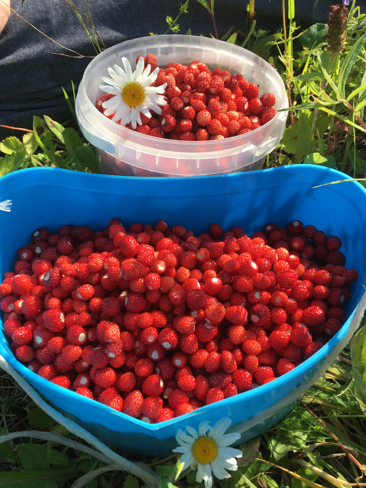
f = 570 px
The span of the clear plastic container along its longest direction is 0.133 m.
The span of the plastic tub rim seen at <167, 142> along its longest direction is 0.131 m.
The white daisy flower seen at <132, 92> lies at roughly 0.372 m from the camera.
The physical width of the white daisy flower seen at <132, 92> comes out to 0.046 m.
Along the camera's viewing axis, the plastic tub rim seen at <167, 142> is 0.346 m out.
